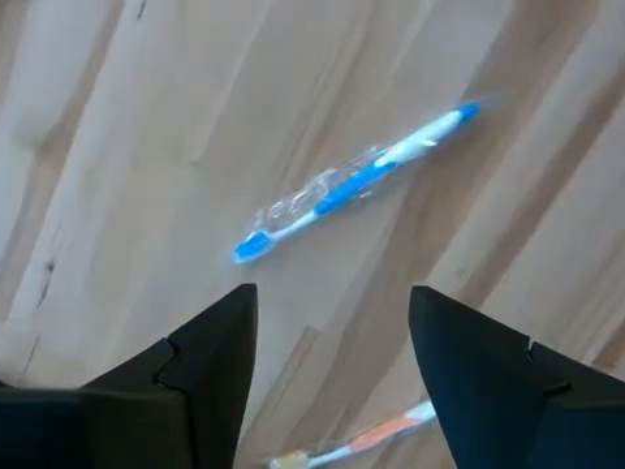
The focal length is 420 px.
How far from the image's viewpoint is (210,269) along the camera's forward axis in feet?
1.001

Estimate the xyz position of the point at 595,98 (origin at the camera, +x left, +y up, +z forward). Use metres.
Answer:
(-0.175, 0.084, 0.266)

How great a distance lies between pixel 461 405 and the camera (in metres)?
0.081

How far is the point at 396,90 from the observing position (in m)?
0.272

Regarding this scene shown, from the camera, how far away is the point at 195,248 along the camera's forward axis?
302 mm

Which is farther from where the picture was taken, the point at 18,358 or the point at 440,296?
the point at 18,358

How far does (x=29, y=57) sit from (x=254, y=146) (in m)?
0.167

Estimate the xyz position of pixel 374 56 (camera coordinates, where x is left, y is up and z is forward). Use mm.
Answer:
(-39, 112, 268)

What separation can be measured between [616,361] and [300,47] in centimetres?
30.6

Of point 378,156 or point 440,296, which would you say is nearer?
point 440,296

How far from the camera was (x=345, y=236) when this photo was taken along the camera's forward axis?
294 mm

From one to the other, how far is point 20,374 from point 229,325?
13.96 inches

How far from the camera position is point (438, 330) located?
8.9 centimetres

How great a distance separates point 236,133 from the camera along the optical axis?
0.284m

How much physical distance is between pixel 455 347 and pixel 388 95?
221 millimetres

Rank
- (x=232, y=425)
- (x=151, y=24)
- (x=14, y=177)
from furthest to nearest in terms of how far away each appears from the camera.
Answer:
1. (x=14, y=177)
2. (x=151, y=24)
3. (x=232, y=425)

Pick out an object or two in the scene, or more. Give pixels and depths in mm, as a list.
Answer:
- blue toothbrush (352, 189): 281 mm

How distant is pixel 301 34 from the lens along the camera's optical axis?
0.879ft
